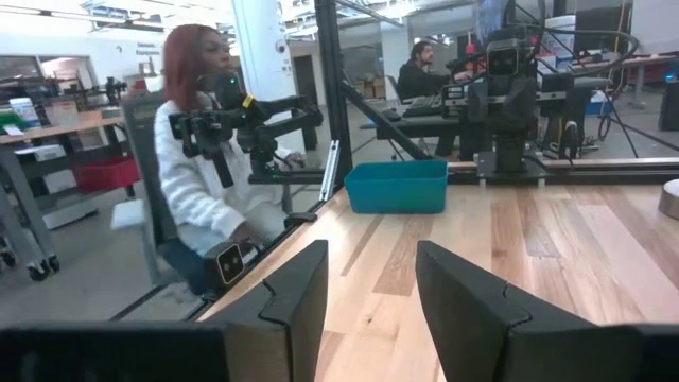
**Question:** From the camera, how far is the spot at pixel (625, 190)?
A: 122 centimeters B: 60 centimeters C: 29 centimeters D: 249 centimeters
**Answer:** B: 60 centimeters

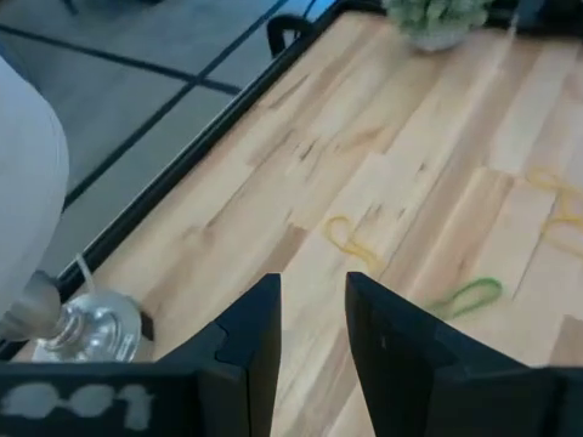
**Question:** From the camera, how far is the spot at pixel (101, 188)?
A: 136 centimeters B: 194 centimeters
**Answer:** B: 194 centimeters

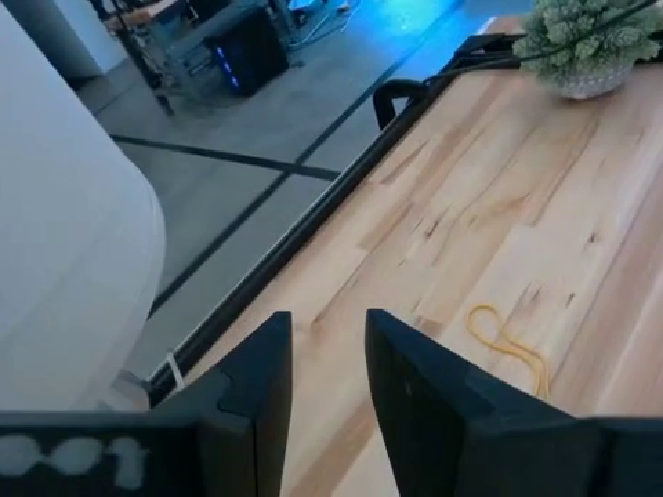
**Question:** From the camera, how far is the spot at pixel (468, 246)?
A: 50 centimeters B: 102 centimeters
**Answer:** A: 50 centimeters

